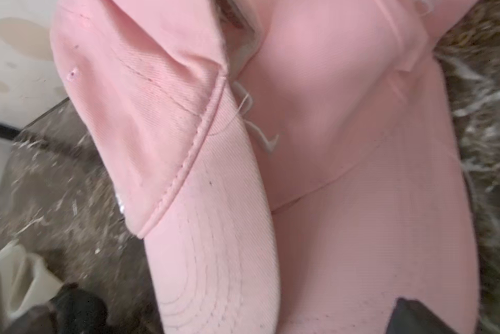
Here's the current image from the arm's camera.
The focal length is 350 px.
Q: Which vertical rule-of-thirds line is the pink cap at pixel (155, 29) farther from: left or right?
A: Right
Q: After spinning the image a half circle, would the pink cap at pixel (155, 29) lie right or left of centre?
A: Right
